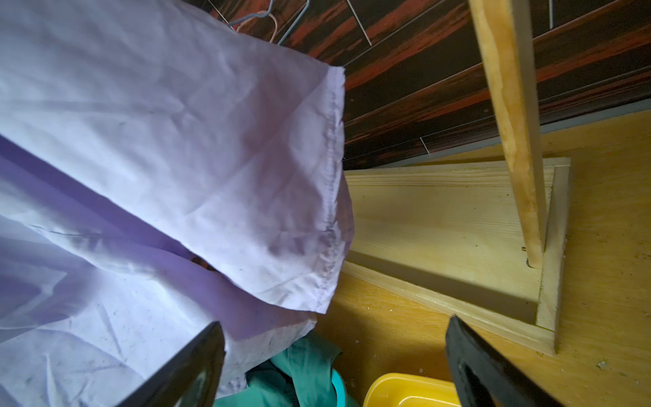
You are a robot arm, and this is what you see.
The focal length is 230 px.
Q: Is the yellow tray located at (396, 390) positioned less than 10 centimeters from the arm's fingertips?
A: no
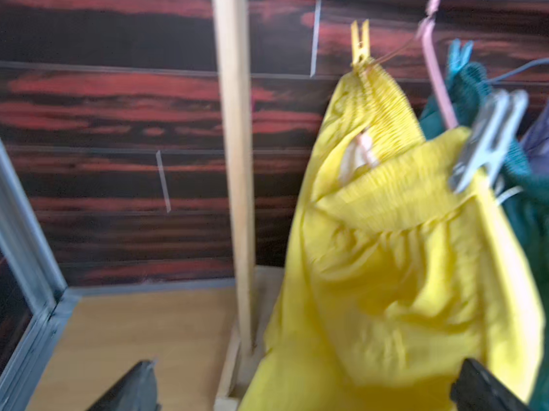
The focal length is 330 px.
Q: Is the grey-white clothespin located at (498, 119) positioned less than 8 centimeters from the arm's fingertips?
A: no
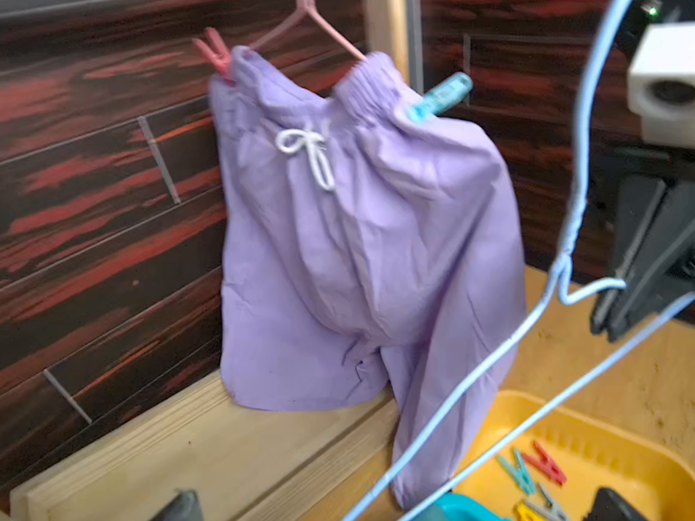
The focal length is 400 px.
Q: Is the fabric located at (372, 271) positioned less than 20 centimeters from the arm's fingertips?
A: no
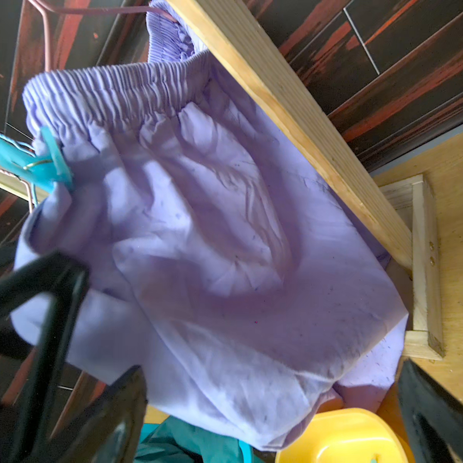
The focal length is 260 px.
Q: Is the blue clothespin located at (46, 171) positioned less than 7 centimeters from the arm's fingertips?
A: no
